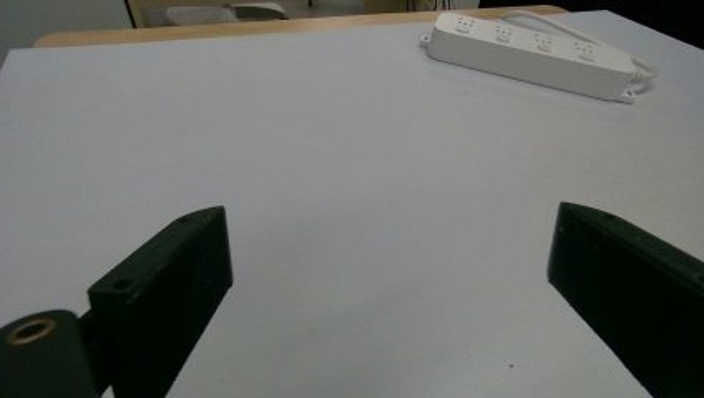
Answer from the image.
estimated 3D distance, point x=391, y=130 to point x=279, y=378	19.9 centimeters.
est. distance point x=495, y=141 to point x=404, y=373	20.4 centimeters.
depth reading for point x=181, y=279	7.1 centimeters.
